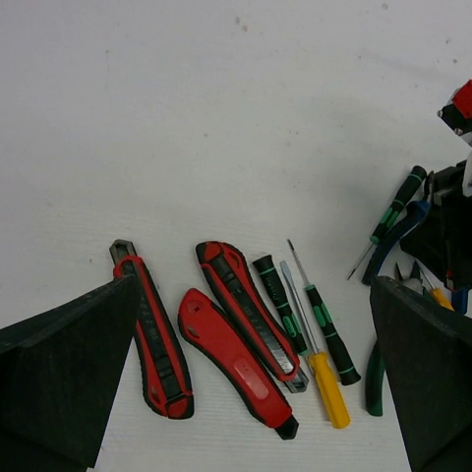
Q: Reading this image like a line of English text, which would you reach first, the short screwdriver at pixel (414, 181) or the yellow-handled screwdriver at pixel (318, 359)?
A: the yellow-handled screwdriver
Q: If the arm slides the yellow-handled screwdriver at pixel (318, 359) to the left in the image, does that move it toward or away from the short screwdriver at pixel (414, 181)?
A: away from
